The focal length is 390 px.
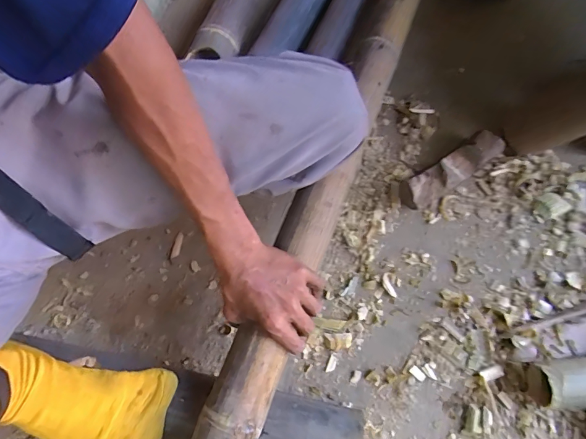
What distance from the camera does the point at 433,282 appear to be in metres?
0.536

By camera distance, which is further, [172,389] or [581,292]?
[581,292]

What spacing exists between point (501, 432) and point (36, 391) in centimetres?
50.9

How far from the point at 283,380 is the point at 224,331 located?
0.099m

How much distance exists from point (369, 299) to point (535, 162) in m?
0.319

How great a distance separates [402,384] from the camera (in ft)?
1.623

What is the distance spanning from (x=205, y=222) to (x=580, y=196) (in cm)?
52.8

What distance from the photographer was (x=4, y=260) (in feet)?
1.104

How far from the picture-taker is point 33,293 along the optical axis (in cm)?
38.9

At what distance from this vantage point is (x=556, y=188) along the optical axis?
1.840 feet

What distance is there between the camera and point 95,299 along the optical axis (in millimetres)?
537

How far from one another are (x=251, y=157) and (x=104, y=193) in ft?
0.462

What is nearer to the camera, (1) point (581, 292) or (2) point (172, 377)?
(2) point (172, 377)

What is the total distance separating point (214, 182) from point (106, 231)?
0.434 feet

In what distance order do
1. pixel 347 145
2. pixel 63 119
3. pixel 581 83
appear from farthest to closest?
pixel 581 83 > pixel 347 145 > pixel 63 119

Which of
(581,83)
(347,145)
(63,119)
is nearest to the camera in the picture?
(63,119)

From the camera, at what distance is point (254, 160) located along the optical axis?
37.9 cm

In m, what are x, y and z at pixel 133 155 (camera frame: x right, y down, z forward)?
(-0.146, -0.059, 0.364)

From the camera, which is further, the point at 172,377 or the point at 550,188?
the point at 550,188

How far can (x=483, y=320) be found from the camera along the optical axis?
511 millimetres

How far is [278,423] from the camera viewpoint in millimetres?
417

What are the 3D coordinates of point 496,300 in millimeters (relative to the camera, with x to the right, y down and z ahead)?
(272, 108, 522)

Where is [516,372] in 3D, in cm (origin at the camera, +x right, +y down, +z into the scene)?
(27.8, 19.0, 48.7)
